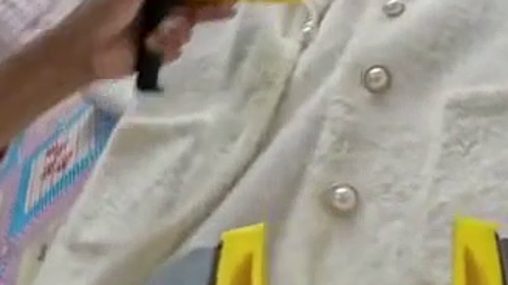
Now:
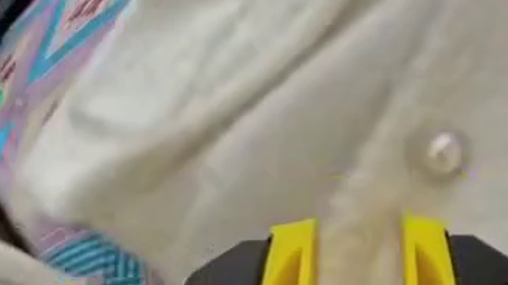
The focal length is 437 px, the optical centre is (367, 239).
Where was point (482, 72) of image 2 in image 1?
[356, 147]
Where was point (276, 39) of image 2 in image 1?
[225, 159]
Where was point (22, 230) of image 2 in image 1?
out of view
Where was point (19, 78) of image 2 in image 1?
out of view
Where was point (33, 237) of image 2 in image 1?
out of view
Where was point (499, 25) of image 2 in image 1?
[362, 117]
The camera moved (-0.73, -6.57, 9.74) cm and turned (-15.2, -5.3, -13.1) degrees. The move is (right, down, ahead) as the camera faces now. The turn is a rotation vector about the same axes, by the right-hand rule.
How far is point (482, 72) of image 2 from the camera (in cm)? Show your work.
Match in image 1: (356, 147)
Lens distortion: too large to triangulate
Estimated depth ≈ 18.1 cm
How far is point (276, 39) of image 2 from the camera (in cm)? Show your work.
Match in image 1: (225, 159)
Lens distortion: too large to triangulate
Estimated depth ≈ 23.5 cm
